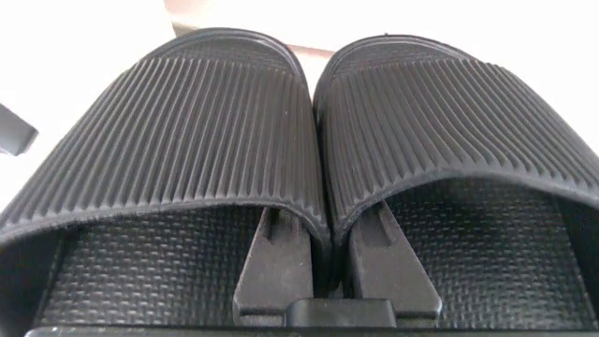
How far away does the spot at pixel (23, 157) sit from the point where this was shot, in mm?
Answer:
302 mm.
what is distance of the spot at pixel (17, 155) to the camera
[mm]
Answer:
299 mm.
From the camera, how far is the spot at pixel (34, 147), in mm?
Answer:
291 mm.
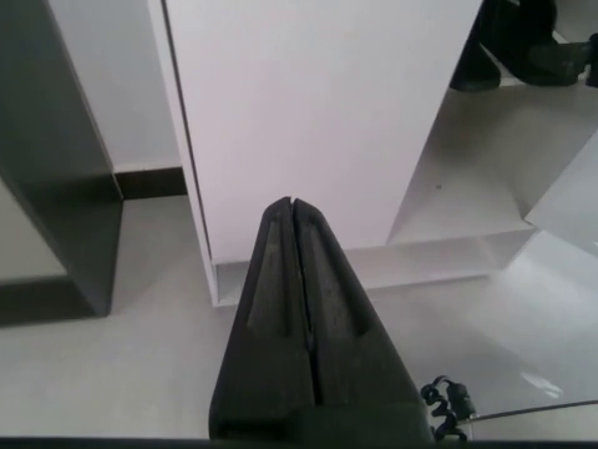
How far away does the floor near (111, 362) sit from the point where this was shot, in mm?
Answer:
562 mm.
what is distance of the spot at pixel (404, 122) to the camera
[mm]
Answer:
399 mm.
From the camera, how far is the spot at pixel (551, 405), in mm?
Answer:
586 mm.
